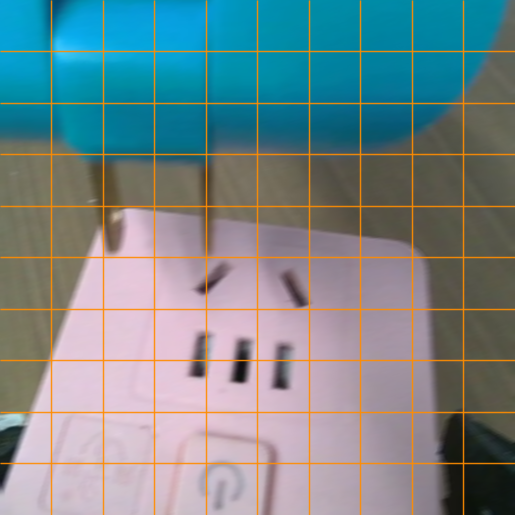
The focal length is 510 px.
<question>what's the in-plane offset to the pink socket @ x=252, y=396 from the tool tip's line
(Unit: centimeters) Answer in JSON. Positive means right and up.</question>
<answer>{"right_cm": 0.1, "up_cm": 2.4}</answer>
